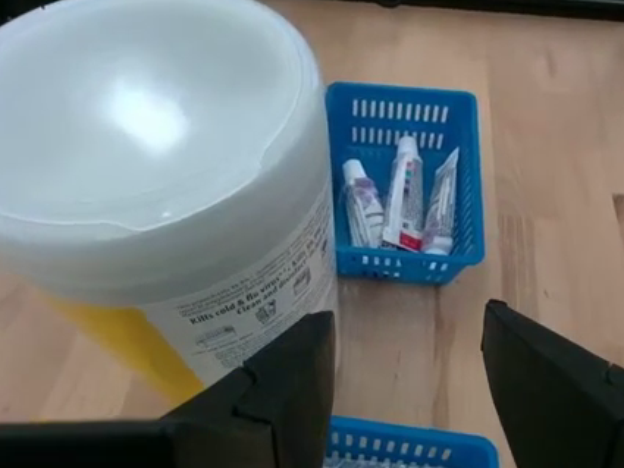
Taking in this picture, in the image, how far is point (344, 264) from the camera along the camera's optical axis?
30.9cm

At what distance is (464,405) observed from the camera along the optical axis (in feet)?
0.916

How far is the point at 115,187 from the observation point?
11.7 centimetres

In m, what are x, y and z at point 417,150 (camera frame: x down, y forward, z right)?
(-0.067, 0.374, 0.085)

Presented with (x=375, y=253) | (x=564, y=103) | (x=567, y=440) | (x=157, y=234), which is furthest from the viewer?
(x=564, y=103)

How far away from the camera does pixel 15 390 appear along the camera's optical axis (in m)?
0.309

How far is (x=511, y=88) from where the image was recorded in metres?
0.432

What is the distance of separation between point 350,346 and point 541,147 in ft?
0.788

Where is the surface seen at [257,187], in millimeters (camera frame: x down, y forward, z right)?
(-11, 116, -13)

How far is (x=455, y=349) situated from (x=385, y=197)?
0.409ft

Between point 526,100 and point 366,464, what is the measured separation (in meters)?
0.347

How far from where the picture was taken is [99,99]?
0.135 m

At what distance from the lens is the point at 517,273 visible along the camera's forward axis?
325mm

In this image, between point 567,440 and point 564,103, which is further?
point 564,103

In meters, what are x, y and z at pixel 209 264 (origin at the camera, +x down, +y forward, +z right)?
(0.008, 0.123, -0.025)

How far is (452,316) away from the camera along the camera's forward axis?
0.312 m

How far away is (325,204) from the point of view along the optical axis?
154mm

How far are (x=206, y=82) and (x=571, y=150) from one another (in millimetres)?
355

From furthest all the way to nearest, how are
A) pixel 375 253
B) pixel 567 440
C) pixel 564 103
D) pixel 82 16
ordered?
pixel 564 103 → pixel 375 253 → pixel 82 16 → pixel 567 440

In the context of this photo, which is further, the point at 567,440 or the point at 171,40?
the point at 171,40

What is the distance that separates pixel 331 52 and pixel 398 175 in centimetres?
19.2

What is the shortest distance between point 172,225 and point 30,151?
0.045 m
